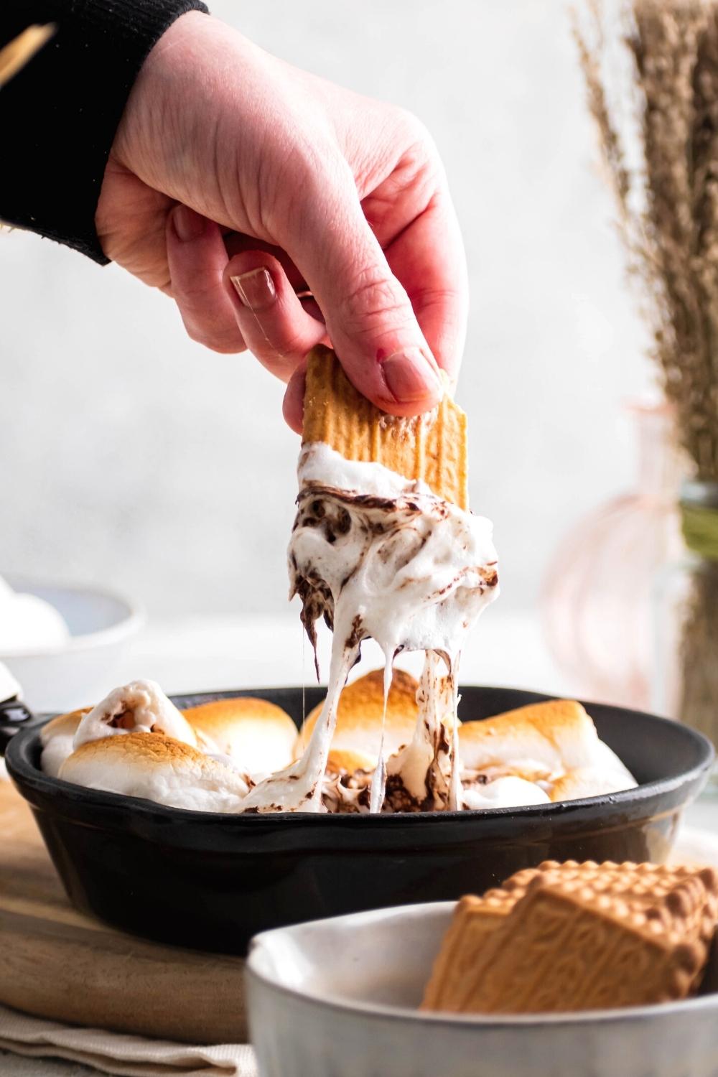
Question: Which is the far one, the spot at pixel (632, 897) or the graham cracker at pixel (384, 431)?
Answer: I'd go with the graham cracker at pixel (384, 431).

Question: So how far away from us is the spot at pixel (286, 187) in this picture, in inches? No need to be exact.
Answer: Somewhere near 24 in.

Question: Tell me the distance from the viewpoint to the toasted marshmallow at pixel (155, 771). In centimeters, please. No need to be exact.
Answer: About 55 cm from the camera.

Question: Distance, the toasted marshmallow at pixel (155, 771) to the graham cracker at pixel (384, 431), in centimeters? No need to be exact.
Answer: Roughly 12 cm.

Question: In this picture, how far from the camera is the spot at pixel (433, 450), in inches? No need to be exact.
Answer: Roughly 23 in.

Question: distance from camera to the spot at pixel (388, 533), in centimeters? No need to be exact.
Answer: The spot at pixel (388, 533) sits about 54 cm away.

